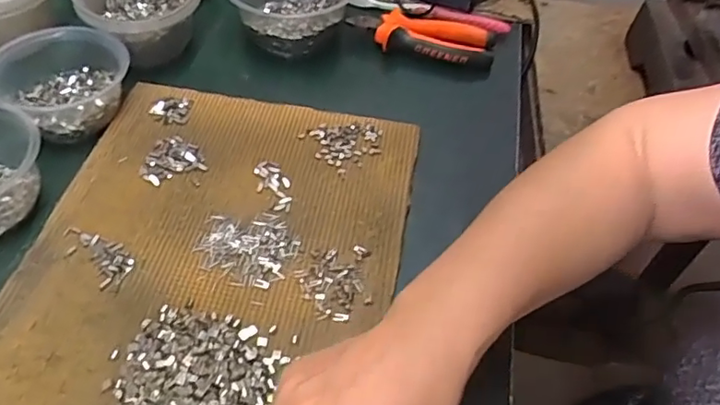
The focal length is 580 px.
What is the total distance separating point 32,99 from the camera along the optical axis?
1.640ft

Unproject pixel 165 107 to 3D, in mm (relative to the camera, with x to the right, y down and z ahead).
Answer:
(-175, -85, 509)

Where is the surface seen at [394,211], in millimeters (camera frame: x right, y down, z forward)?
(26, 7, 454)

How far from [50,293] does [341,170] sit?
23.5 cm

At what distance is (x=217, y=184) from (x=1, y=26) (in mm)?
287

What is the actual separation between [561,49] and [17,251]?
22.36 inches

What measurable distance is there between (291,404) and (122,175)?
0.280m

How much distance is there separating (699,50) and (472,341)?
42.5 centimetres

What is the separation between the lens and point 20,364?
1.177 ft

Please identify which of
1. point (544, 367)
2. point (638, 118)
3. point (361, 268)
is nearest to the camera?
point (638, 118)

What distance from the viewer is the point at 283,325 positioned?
1.257 ft

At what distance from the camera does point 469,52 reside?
0.574 m

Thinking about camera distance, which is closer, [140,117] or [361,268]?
[361,268]

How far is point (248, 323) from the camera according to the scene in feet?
1.255

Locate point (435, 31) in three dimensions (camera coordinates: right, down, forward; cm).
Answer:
(7.7, -17.5, 59.4)

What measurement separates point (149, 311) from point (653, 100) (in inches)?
13.85

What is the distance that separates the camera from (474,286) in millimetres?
299

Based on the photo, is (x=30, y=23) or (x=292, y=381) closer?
(x=292, y=381)

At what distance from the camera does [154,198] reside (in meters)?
0.446

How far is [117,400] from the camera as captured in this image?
342mm

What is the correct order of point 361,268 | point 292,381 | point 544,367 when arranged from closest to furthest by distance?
point 292,381 → point 361,268 → point 544,367

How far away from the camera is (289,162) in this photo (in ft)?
1.570

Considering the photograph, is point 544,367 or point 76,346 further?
point 544,367
